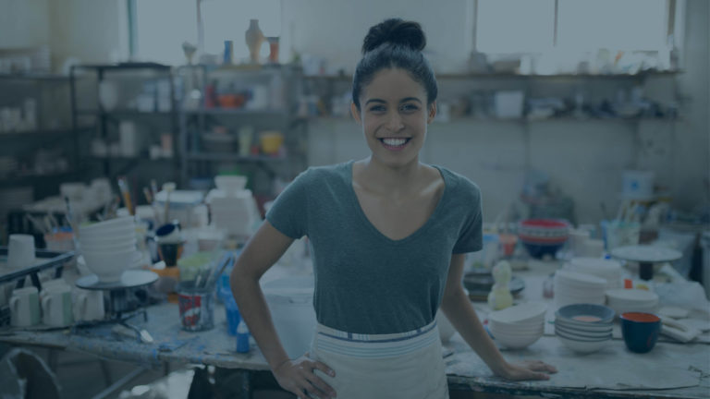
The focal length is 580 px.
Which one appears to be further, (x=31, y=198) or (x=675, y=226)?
(x=31, y=198)

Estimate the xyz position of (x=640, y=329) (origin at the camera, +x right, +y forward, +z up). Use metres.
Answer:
(0.89, 1.80, -0.40)

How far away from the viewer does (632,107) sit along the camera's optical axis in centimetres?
495

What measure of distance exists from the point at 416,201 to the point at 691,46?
4.97 m

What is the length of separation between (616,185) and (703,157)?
761mm

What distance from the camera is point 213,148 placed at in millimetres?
5742

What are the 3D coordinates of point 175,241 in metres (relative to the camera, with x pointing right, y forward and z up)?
(-0.78, 2.49, -0.18)

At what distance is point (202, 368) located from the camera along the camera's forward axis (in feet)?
7.32

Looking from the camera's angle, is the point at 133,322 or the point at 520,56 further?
the point at 520,56

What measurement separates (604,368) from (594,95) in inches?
167

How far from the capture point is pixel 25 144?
6086 mm

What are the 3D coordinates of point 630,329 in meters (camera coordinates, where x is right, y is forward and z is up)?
(0.87, 1.82, -0.41)

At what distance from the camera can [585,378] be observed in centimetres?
164

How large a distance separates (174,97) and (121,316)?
412cm

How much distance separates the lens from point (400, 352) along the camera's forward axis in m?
1.27

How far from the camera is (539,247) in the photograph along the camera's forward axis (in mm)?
3021

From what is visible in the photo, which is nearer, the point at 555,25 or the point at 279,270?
the point at 279,270

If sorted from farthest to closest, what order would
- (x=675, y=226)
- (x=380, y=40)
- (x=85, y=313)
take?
(x=675, y=226)
(x=85, y=313)
(x=380, y=40)

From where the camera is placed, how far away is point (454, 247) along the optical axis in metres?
1.42

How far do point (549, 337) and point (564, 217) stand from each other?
353cm

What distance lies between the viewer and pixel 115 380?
10.9 feet

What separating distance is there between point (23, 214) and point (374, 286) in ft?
15.9

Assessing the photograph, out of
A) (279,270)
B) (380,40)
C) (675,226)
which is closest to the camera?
(380,40)
